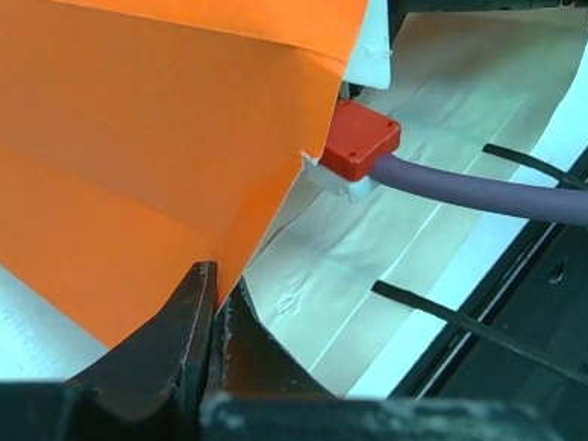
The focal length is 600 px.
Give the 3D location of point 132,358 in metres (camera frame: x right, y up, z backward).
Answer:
(-0.024, -0.020, -0.086)

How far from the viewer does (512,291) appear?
41.0 cm

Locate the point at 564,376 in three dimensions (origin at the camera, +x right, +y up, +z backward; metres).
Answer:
(0.173, -0.100, -0.400)

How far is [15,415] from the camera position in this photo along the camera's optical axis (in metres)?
0.031

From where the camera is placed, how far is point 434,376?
1.203 feet

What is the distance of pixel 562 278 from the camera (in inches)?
16.92

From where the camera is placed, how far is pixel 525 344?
39.8cm

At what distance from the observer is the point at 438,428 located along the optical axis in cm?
3.3

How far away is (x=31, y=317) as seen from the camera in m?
0.289

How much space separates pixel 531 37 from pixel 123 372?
0.232m

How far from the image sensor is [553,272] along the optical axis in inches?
16.89

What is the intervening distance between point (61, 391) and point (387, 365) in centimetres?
33.8

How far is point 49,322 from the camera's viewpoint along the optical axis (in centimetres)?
29.2

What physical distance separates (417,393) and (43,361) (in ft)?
0.697

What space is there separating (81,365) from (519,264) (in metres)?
0.292

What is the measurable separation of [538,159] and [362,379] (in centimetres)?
21.9

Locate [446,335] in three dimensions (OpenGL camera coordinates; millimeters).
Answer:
(93, -71, -380)
